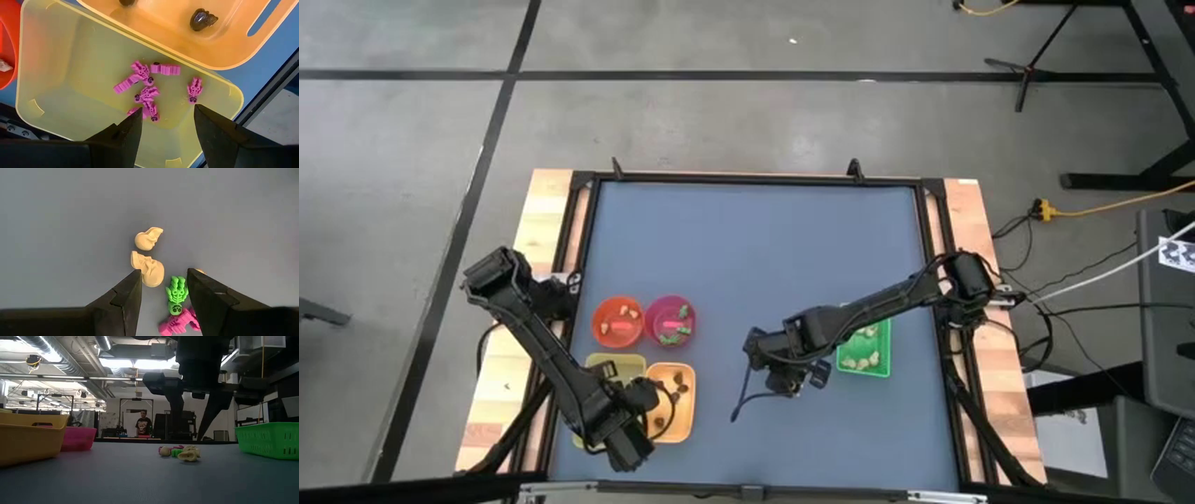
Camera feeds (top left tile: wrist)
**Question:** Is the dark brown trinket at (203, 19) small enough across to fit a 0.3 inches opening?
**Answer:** No

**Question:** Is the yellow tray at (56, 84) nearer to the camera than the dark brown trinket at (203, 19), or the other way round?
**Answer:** The dark brown trinket

